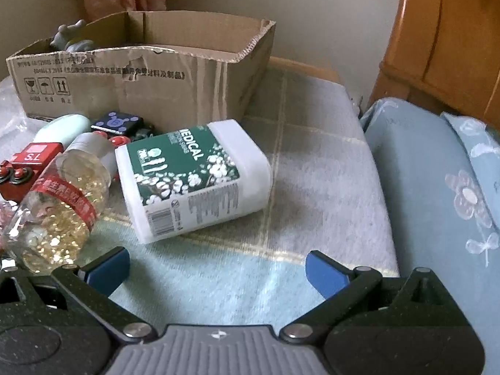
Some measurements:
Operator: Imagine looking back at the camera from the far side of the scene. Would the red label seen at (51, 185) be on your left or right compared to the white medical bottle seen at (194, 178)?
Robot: right
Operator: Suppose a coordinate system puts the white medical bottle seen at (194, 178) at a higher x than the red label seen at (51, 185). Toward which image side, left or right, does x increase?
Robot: right
